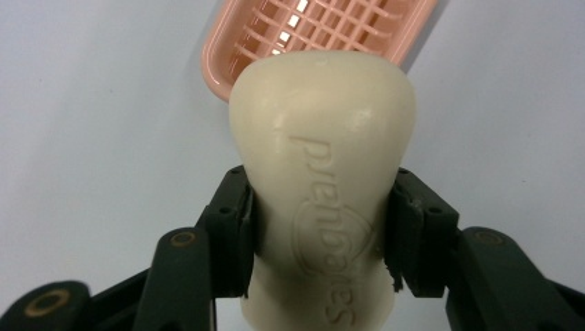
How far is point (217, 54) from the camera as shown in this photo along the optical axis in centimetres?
14.6

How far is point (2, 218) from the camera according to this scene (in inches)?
7.83

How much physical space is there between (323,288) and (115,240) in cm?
16.5

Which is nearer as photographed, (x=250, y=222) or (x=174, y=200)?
(x=250, y=222)

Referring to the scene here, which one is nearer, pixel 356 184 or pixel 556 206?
pixel 356 184

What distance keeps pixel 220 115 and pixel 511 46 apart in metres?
0.165

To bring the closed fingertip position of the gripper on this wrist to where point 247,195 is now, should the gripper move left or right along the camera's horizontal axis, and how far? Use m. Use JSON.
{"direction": "left", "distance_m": 0.022}

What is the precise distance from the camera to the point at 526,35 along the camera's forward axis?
0.517 feet

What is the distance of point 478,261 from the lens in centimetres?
6.0

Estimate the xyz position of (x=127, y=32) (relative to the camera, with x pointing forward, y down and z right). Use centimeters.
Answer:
(18.0, -8.1, -10.0)

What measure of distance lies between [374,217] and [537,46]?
15.2 cm

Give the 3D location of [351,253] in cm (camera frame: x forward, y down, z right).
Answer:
(8.0, 2.3, 1.6)

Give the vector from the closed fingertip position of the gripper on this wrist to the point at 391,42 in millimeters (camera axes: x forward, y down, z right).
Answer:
(24, -65, 36)

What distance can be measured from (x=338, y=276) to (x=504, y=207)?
135mm

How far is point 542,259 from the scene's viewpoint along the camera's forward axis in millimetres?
166

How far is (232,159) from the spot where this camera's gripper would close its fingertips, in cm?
8.1

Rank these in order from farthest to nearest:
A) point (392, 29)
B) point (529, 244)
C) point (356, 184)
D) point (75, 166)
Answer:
point (75, 166) → point (529, 244) → point (392, 29) → point (356, 184)

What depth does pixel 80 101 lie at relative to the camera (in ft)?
0.613

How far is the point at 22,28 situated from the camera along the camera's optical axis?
0.187m

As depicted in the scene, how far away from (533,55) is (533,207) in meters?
0.082

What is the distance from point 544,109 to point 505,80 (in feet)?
0.084

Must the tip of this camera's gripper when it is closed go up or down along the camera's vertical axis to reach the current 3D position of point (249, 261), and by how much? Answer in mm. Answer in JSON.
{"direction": "down", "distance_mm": 19}

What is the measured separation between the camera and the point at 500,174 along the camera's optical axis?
0.540 ft

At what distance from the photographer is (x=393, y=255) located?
0.084 m

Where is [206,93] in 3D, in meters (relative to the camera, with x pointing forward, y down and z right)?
(0.178, -0.043, -0.051)

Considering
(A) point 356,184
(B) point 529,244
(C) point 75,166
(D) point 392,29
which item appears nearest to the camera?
(A) point 356,184
